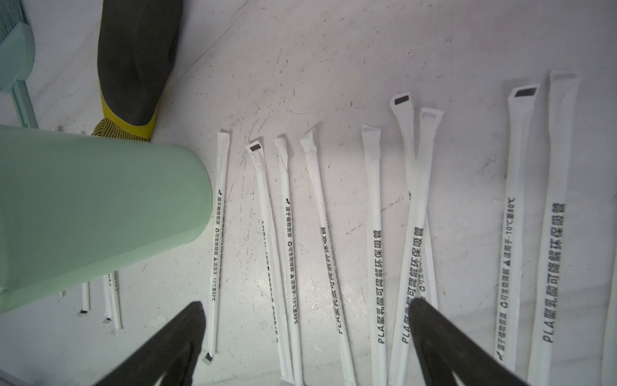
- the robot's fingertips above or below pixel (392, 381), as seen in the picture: above
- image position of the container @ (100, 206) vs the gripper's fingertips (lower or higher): higher
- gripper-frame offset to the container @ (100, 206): 129 mm left, then 18 mm up, then 53 mm forward
